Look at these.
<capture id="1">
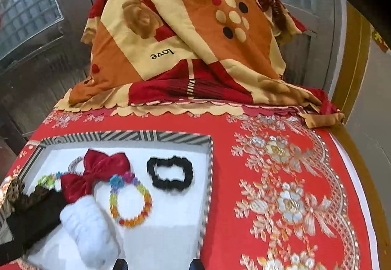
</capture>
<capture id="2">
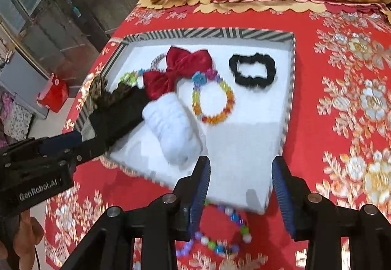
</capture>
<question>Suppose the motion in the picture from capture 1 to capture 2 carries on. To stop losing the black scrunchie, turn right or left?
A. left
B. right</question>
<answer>B</answer>
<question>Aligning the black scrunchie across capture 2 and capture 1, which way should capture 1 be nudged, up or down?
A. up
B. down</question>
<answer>A</answer>
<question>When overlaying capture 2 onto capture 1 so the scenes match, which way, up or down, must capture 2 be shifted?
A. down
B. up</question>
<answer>A</answer>
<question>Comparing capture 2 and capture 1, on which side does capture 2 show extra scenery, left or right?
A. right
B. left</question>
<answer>B</answer>
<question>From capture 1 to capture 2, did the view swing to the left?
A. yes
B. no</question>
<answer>A</answer>
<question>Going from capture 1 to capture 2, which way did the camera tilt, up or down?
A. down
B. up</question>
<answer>A</answer>
